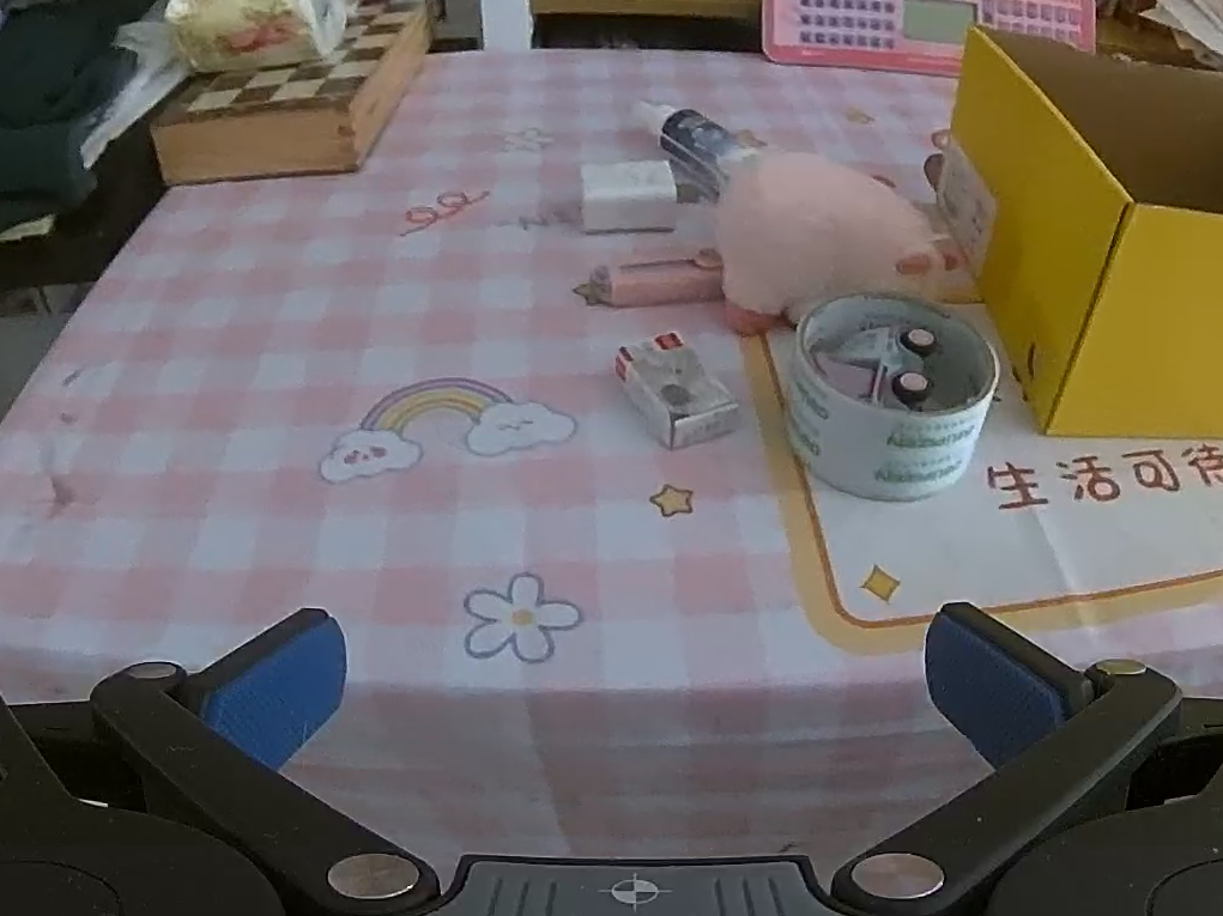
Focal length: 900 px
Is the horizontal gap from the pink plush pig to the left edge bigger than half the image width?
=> yes
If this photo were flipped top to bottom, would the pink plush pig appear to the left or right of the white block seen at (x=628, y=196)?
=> right
